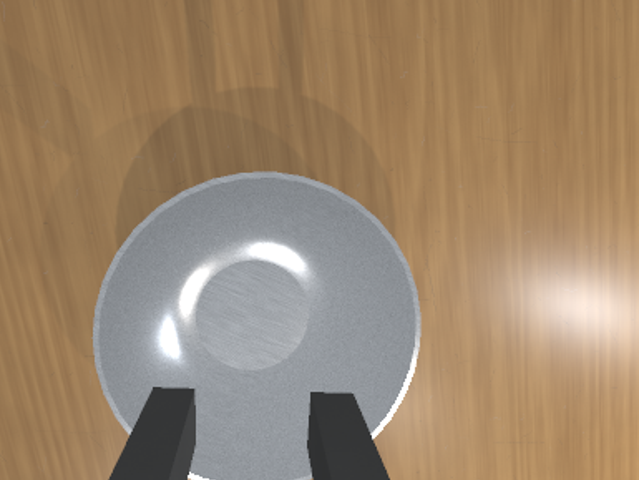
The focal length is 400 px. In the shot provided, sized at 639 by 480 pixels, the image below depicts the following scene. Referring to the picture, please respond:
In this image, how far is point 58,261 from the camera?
226 mm

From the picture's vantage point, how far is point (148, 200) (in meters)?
0.239

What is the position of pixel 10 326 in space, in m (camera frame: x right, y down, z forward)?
(-0.200, 0.056, 0.219)

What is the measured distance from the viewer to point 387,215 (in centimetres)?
28.5

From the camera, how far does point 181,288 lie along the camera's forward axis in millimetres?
241

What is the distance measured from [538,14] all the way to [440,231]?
0.495 feet

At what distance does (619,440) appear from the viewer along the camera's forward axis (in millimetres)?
354

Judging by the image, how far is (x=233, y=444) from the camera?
23.2 centimetres

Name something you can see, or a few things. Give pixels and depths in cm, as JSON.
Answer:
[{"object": "bowl", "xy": [258, 319], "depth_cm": 26.1}]

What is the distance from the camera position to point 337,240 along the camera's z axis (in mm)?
247

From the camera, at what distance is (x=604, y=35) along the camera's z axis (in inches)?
12.48

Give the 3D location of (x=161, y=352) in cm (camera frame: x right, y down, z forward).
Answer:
(-10.1, 7.2, 23.1)
